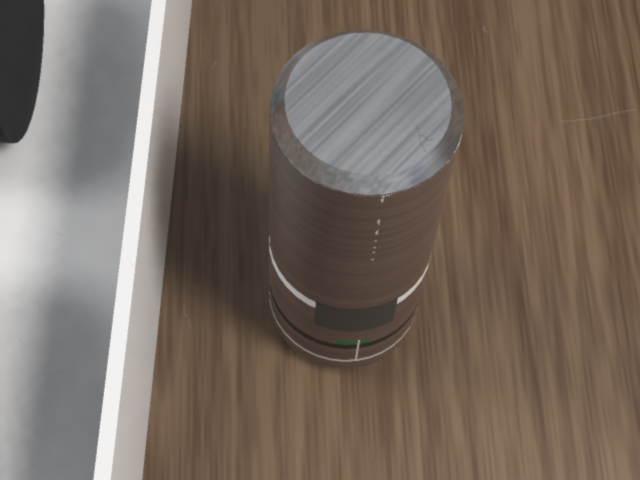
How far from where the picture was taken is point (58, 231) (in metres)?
0.471

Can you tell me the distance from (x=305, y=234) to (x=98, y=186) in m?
0.137

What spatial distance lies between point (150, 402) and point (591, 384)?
15.5 cm

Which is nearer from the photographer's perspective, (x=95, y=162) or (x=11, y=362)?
(x=11, y=362)

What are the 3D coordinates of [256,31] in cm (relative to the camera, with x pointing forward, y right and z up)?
(51.8, -2.6, 8.4)

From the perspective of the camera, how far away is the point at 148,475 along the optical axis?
0.435 meters

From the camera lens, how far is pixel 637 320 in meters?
0.467

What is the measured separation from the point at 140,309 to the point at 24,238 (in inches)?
3.35

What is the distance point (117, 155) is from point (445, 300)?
135 millimetres

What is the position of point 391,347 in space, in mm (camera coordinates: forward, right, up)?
(447, 25, -37)

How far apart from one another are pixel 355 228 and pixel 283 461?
11.7cm

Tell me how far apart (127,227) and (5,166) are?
111 mm

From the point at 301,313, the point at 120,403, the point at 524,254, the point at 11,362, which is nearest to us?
the point at 120,403

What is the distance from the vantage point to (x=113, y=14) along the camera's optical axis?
1.692 feet

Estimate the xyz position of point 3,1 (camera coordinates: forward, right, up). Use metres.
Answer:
(0.435, -0.107, 0.081)

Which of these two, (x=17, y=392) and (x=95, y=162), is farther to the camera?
(x=95, y=162)

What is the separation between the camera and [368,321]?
16.31 inches

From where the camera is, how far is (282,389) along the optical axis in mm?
450

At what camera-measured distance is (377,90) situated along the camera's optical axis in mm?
348

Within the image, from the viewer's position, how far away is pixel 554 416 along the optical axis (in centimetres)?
44.9

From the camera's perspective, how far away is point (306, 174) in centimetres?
34.0

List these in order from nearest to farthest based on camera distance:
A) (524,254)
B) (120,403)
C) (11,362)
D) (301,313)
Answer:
1. (120,403)
2. (301,313)
3. (11,362)
4. (524,254)
